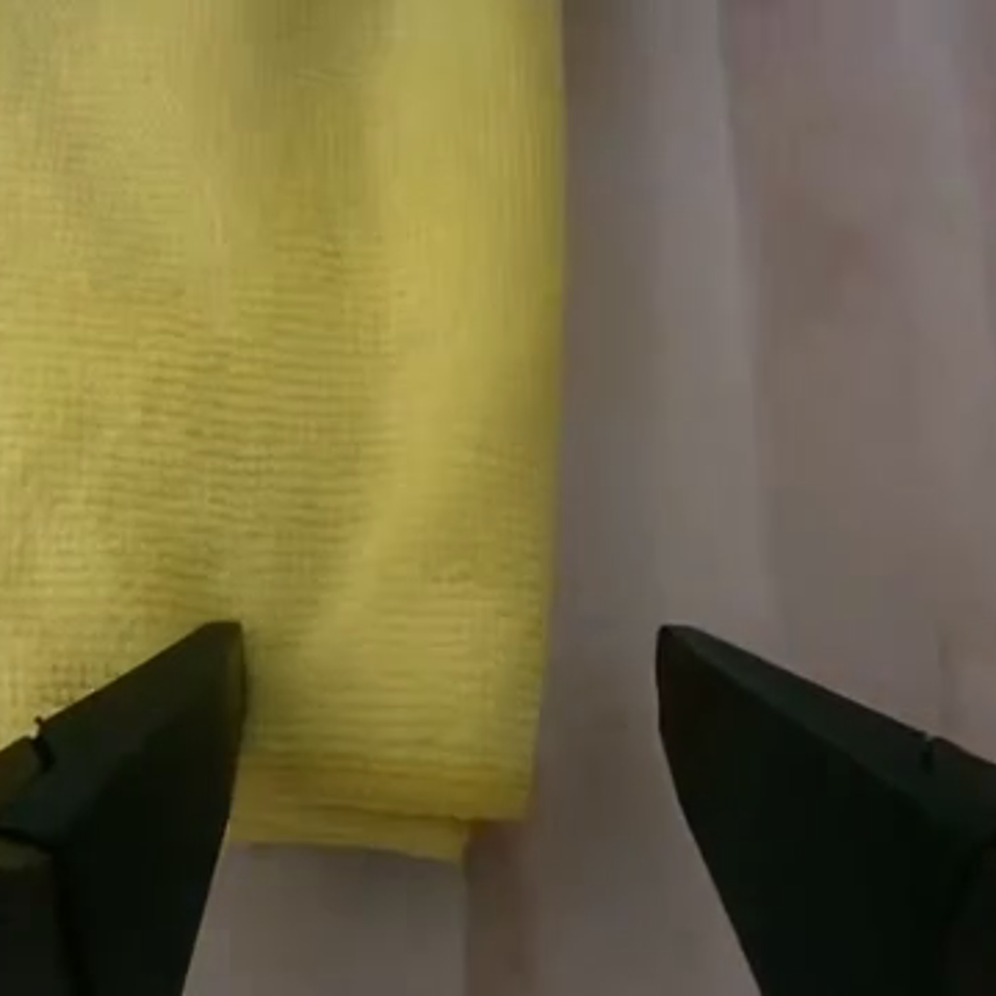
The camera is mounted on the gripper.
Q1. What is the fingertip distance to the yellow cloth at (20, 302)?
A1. 69 millimeters.

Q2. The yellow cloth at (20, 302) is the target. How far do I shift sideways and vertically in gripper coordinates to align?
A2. Left by 53 millimeters and up by 41 millimeters.

